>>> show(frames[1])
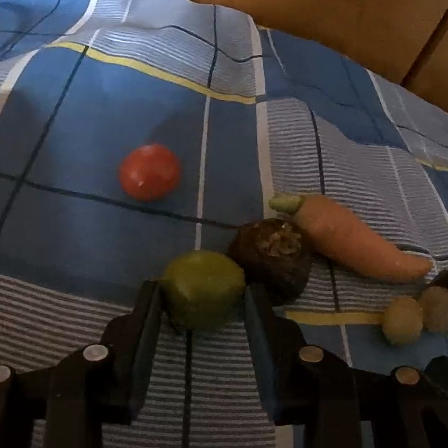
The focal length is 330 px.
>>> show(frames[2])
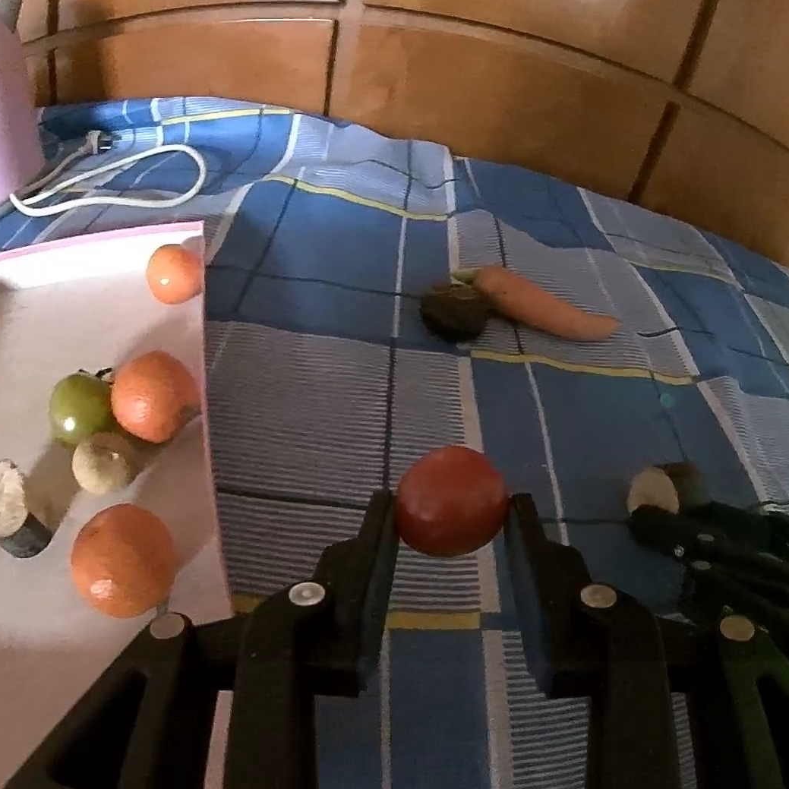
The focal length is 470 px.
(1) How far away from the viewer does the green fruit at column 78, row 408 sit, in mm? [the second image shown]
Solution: About 147 mm
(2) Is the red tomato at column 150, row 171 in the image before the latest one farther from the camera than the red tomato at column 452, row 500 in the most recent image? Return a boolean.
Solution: True
